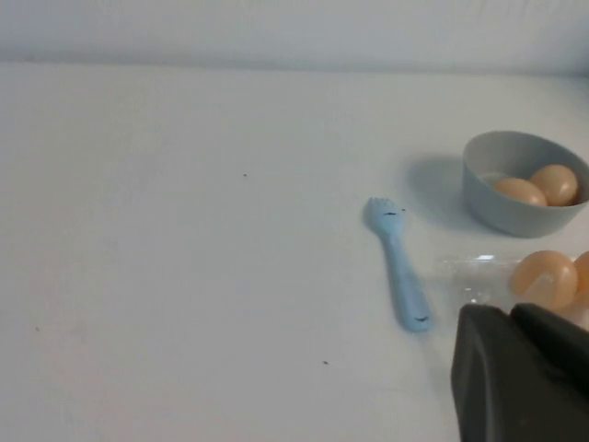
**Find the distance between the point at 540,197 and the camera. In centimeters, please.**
48.4 centimeters.

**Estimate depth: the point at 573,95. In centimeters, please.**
73.7 centimeters.

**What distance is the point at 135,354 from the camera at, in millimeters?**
355 millimeters.

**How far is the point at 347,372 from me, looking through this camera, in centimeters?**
36.5 centimeters.

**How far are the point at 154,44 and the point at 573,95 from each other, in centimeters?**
53.6 centimeters.

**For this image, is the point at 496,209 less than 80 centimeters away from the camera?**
Yep.

